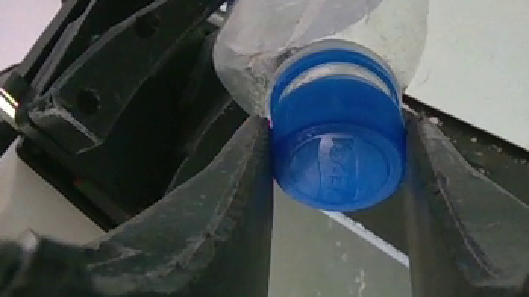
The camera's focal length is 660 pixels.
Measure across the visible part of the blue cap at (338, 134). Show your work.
Actual span ≈ 3.7 cm
Opposite edges: (335, 49), (341, 209)
Span in the image = √((341 - 335)² + (209 - 49)²) = 160 px
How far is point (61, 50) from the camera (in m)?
0.208
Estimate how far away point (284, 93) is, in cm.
14.9
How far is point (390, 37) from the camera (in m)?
0.192
